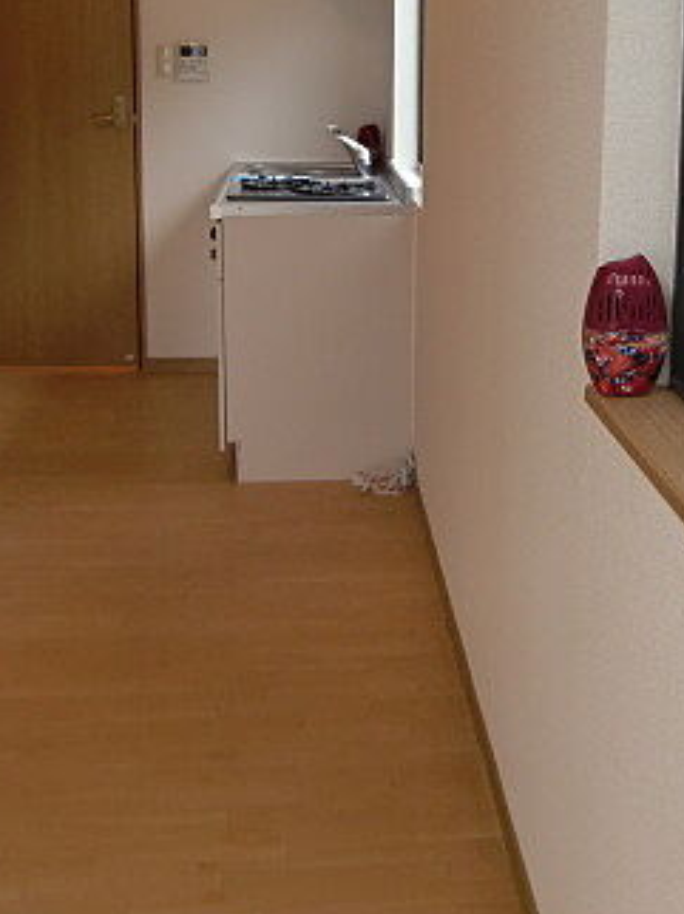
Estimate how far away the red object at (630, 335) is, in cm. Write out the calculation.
Edge pixels: (626, 257), (626, 399)
Actual size ≈ 16.9 cm
Size in pixels = 399 − 257 = 142 px
Focal length ≈ 1470 px
Depth = focal length × actual size / size in pixels = 1470 × 16.9 / 142 = 175.0 cm
